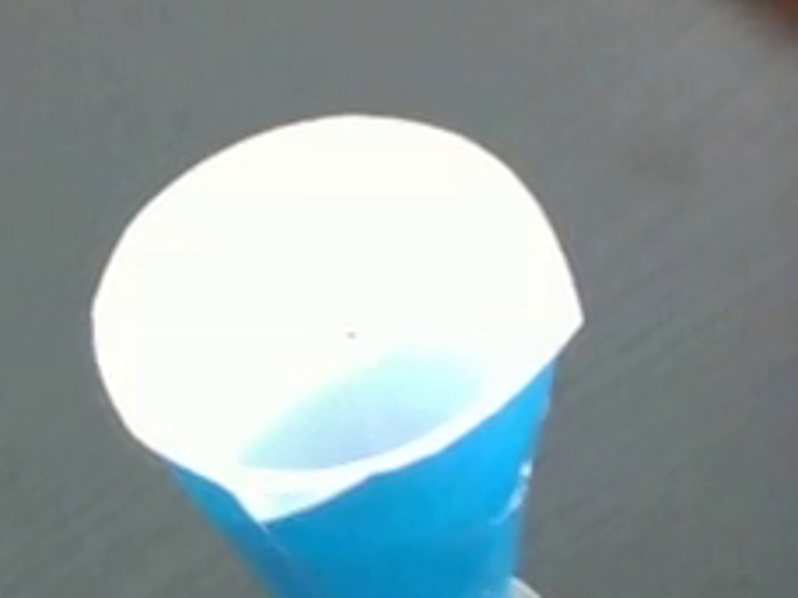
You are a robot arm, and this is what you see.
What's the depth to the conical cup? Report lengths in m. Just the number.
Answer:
0.25
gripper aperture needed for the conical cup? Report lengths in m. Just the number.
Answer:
0.05
